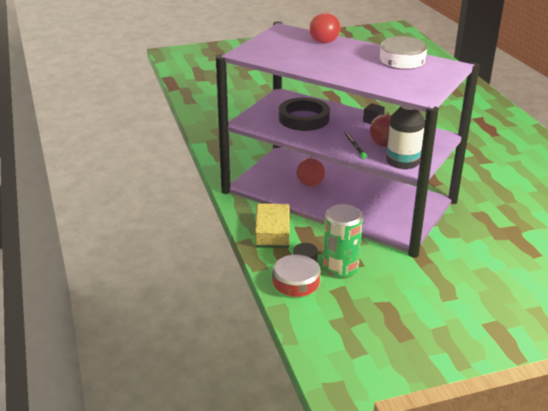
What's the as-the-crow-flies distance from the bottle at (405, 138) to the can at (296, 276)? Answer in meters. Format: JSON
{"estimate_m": 0.31}
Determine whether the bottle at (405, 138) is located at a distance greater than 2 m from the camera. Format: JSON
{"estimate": false}
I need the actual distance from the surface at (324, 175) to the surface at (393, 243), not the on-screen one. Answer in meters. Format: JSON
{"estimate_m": 0.24}
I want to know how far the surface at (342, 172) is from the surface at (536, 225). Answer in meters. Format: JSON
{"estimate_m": 0.42}
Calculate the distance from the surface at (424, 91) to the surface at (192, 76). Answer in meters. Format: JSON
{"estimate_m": 0.94}
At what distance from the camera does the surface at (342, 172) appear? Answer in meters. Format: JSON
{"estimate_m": 1.66}
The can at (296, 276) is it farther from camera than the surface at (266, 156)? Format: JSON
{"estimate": false}
